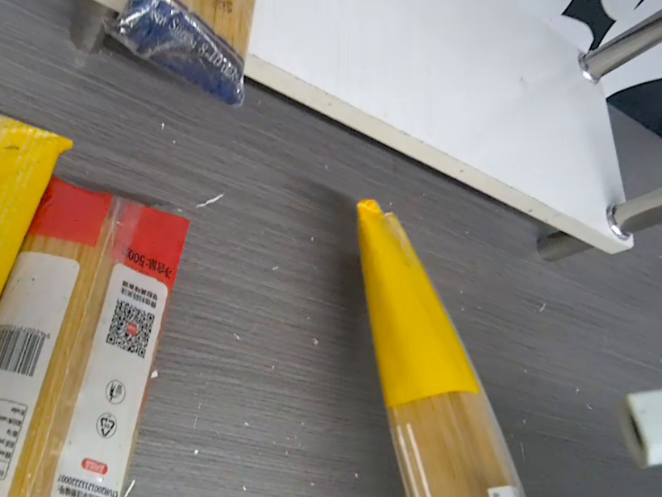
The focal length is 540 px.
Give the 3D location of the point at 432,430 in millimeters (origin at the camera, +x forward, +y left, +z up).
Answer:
(303, -50, -90)

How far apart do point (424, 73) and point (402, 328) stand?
0.640 ft

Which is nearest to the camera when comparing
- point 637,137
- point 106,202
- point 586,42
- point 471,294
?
point 106,202

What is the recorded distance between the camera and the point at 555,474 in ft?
1.59

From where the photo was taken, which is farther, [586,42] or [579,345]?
[586,42]

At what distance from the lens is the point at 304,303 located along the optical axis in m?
0.38

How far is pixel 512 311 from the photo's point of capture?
1.718 feet

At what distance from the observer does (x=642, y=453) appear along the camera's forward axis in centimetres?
29.1

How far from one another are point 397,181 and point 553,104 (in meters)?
0.17

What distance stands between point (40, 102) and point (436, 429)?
0.28 metres

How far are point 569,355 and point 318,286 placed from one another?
0.28 metres

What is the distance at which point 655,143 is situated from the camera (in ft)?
2.84

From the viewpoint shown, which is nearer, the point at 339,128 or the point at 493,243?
the point at 339,128

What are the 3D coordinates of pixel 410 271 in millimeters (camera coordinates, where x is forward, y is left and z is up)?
(358, -45, -14)

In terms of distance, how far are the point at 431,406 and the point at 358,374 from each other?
0.08 metres

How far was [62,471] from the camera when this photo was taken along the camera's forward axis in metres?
0.21

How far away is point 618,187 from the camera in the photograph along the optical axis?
1.865ft

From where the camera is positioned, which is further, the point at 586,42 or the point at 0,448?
the point at 586,42

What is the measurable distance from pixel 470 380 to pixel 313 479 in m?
0.11

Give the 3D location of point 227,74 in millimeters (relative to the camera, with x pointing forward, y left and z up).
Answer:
(277, 54, 83)

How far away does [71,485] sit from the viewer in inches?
8.47

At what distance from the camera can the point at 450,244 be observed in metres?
0.50

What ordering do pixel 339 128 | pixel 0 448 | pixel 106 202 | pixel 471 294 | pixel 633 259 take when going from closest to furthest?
pixel 0 448 < pixel 106 202 < pixel 339 128 < pixel 471 294 < pixel 633 259
